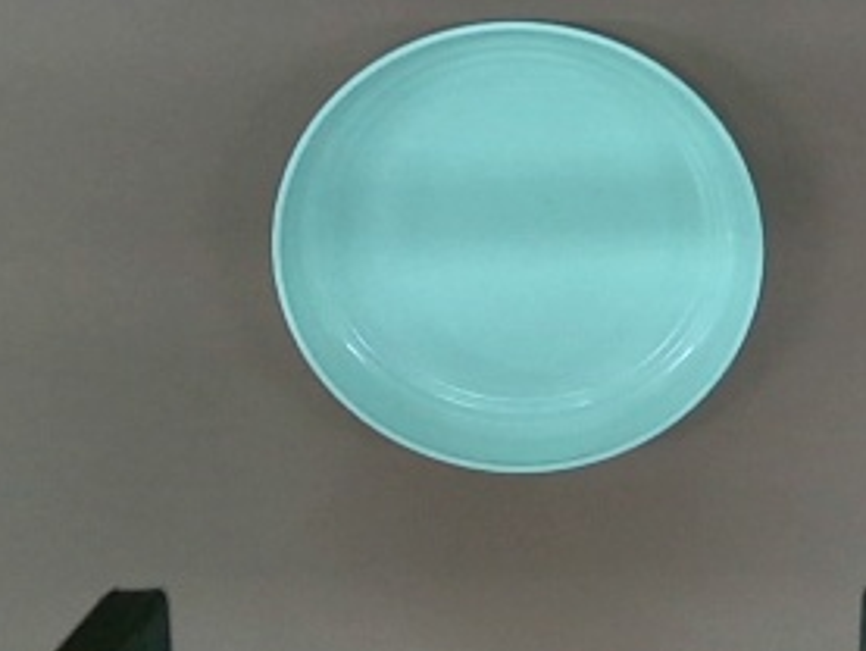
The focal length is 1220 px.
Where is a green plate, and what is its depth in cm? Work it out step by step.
Pixel: (517, 239)
Endpoints: (273, 247), (761, 247)
Size in the image = 761 − 273 = 488 px
True size ≈ 19.7 cm
Distance = focal length × true size ÷ size in the image = 1220 × 19.7 ÷ 488 = 49.2 cm
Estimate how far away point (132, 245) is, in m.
0.510
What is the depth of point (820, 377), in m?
0.539
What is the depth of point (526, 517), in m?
0.559
